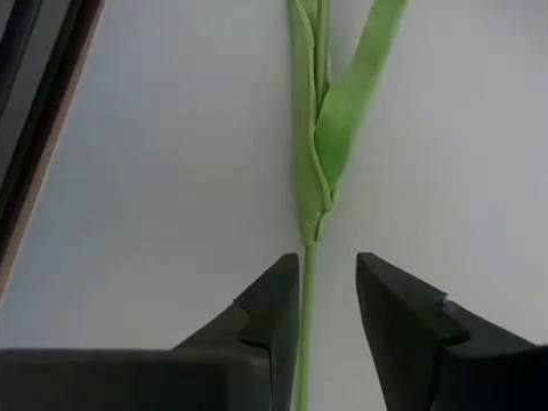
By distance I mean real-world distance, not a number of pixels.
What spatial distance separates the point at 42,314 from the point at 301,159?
0.374 feet

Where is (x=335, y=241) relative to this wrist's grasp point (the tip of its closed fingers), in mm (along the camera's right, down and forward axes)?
(12, -4, 52)

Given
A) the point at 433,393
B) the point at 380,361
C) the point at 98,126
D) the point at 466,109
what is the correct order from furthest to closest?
the point at 466,109 > the point at 98,126 > the point at 380,361 > the point at 433,393

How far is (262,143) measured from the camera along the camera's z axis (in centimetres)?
14.4

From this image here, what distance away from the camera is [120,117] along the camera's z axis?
132 mm

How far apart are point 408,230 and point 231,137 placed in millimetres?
89

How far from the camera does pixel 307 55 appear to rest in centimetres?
13.3

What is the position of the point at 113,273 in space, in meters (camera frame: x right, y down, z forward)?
(-0.061, 0.026, 0.143)

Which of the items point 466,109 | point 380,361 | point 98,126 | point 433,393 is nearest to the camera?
point 433,393

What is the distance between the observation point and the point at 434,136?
0.16 metres

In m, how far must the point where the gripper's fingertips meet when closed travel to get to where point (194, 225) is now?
0.06

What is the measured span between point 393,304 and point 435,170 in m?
0.11

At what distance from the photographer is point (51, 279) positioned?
0.457 ft

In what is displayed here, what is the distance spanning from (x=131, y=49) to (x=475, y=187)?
0.15 m

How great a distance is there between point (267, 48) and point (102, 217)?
8.6 cm

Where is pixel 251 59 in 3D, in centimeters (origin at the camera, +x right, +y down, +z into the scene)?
(-0.8, -5.3, 13.6)

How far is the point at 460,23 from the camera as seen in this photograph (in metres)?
0.15

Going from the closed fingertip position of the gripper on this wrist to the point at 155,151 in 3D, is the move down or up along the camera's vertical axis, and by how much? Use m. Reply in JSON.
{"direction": "up", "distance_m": 0.040}

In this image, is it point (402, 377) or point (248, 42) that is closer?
point (402, 377)

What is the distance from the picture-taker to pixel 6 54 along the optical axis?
0.12 metres

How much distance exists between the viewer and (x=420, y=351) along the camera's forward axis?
6.3 cm

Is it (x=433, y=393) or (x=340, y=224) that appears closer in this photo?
(x=433, y=393)

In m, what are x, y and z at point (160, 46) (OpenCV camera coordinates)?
(-0.039, -0.055, 0.129)

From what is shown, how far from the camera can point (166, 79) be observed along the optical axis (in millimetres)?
132

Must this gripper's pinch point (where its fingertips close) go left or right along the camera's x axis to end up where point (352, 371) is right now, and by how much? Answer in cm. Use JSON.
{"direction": "right", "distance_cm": 2.3}

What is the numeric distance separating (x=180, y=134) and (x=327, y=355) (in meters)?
0.12

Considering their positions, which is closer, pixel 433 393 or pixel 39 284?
pixel 433 393
